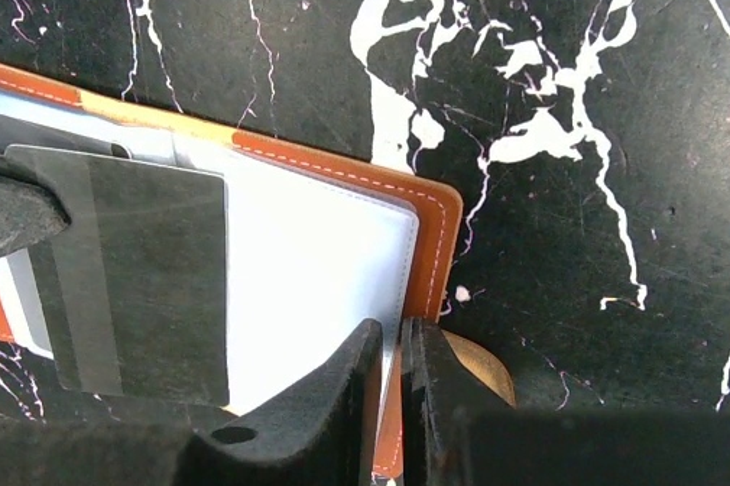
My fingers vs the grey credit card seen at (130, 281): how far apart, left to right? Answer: left 7.7 centimeters
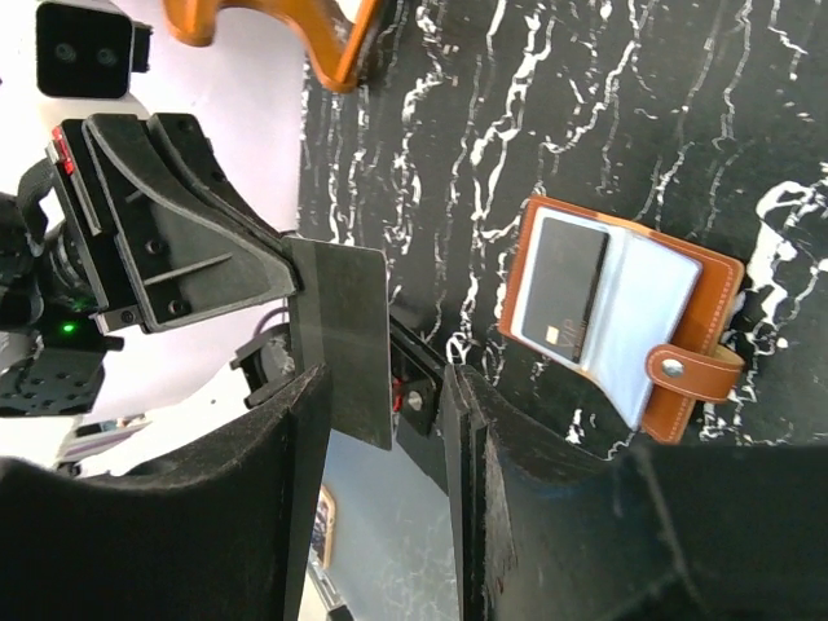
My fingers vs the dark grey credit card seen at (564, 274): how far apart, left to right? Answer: right 10.6 centimeters
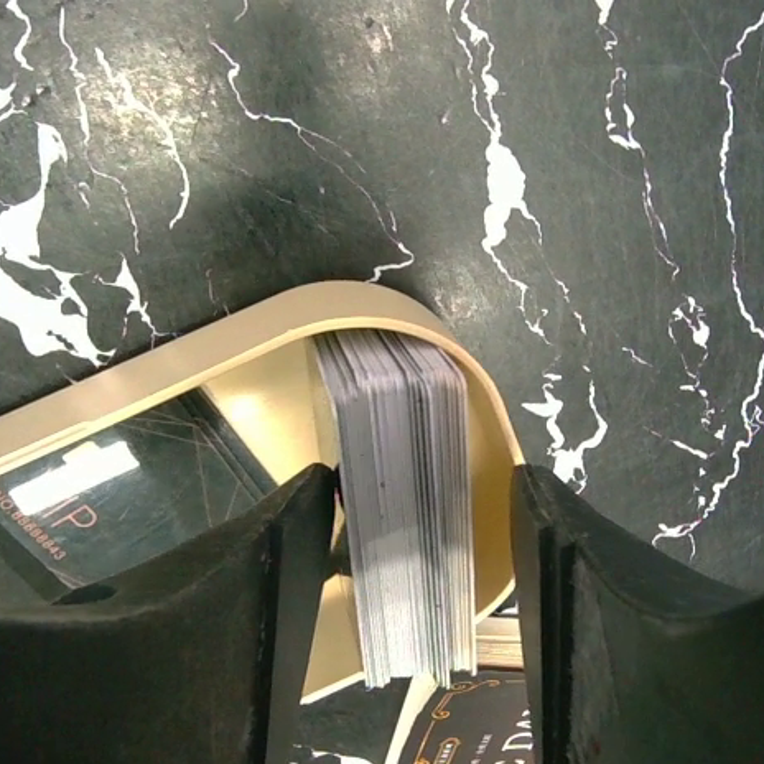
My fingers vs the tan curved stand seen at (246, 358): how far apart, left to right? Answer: left 3.9 centimeters
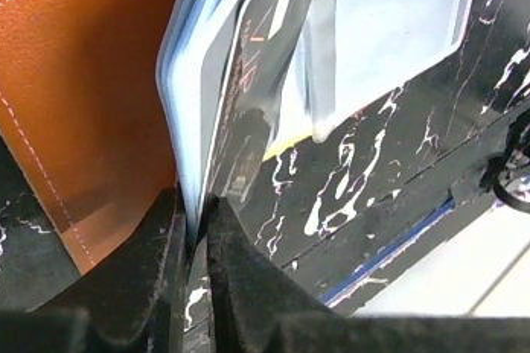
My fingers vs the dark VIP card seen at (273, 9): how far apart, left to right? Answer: right 1.6 centimeters
